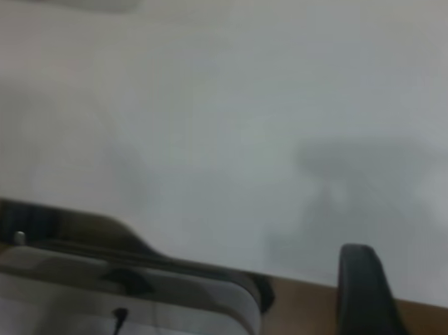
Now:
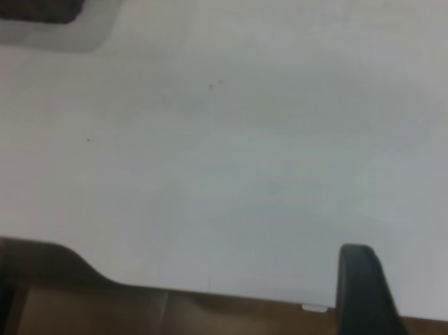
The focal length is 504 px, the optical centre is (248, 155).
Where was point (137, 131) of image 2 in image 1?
[181, 103]
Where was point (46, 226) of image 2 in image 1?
[98, 200]
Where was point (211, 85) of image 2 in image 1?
[257, 52]
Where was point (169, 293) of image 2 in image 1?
[216, 266]
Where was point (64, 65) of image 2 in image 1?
[101, 27]
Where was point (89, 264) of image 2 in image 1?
[140, 237]
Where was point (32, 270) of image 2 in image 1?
[89, 241]
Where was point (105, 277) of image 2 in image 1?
[156, 249]
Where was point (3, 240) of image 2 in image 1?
[59, 212]
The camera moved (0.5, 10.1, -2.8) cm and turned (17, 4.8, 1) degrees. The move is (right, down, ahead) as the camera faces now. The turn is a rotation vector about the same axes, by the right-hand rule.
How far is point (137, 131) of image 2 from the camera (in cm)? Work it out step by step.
In image 1: (181, 103)
Lens distortion: small
Corrected for the turn = (181, 103) rotated by (-17, -4.8, -1) degrees = (136, 256)
Shift in y = 256 − 131 = 125 px
Pixels from centre = 256 − 155 = 101 px
Depth = (focal length × move down − pixels from centre × move ahead) / shift = (504 × 10.1 − 101 × (-2.8)) / 125 = (5090.4 − (-282.8)) / 125 = 5373.2 / 125 = 43.0 cm
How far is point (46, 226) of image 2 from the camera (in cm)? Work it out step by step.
In image 1: (98, 200)
Lens distortion: small
Corrected for the turn = (98, 200) rotated by (-17, -4.8, -1) degrees = (39, 367)
Shift in y = 367 − 226 = 141 px
Pixels from centre = 367 − 155 = 212 px
Depth = (focal length × move down − pixels from centre × move ahead) / shift = (504 × 10.1 − 212 × (-2.8)) / 141 = (5090.4 − (-593.6)) / 141 = 5684 / 141 = 40.3 cm
